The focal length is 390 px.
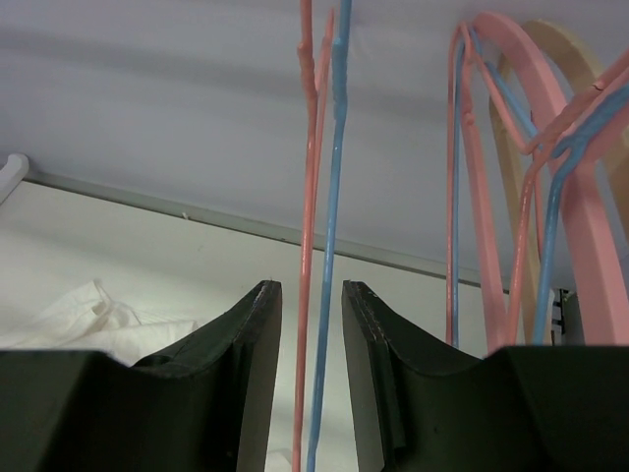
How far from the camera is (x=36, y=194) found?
697 millimetres

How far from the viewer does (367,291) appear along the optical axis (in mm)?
126

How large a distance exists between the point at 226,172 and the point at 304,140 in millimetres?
159

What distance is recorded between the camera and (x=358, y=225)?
0.604 meters

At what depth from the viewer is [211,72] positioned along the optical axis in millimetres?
434

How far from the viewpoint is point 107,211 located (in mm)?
674

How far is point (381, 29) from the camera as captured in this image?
34.2 centimetres

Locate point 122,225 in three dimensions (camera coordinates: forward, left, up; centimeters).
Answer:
(65.8, 32.2, 1.5)

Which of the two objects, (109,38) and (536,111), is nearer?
(536,111)

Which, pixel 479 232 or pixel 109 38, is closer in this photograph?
pixel 479 232

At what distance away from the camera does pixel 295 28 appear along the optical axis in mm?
364

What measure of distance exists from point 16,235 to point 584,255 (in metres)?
0.790

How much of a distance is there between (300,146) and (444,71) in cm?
19.8

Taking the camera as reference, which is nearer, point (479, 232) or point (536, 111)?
point (536, 111)

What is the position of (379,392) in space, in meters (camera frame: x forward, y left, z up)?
(0.069, -0.012, -0.028)

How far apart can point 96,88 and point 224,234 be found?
0.903 ft

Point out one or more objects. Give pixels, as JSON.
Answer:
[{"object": "pale blue hanger", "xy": [334, 177]}]

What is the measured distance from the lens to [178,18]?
15.32 inches
